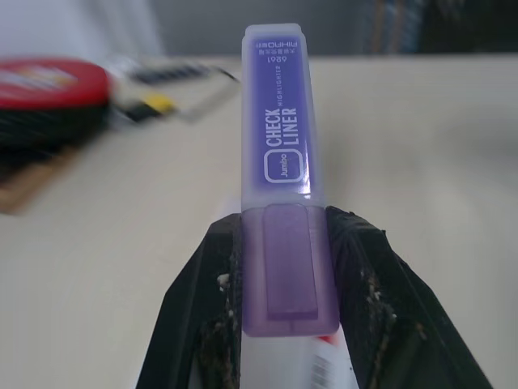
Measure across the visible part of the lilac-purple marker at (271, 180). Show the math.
Real size ≈ 2.5 cm
Edge pixels: (242, 180), (319, 180)
Size in pixels = 319 − 242 = 77 px
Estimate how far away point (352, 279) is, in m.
0.071
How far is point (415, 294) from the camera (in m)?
0.061
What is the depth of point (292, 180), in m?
0.098
